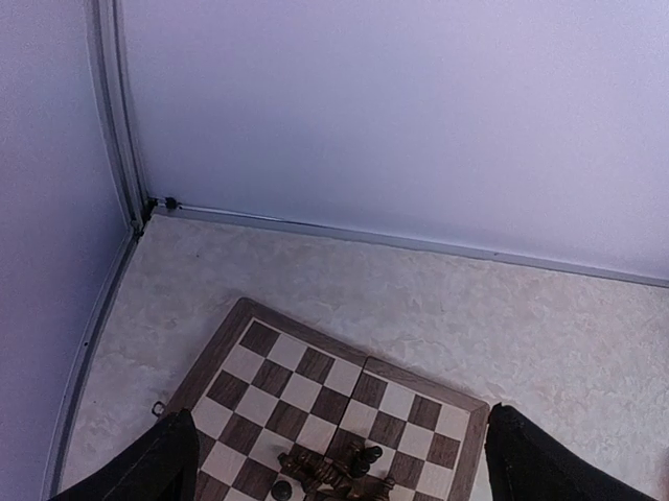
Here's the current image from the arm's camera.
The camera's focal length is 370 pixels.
When pixel 396,440 and pixel 459,127 are compared by camera distance, the farther is pixel 459,127.
When pixel 348,47 and pixel 646,148 are compared by camera distance, the farther is pixel 646,148.
When pixel 343,434 and pixel 531,331 are compared by camera distance, the farther is pixel 531,331.
Seen from the camera, pixel 394,34 lies at a depth of 12.7 inches.
The Euclidean distance from pixel 646,148 to pixel 343,434 measures 21.6 inches.
The vector from pixel 531,331 to pixel 394,34 has a length of 15.9 inches.
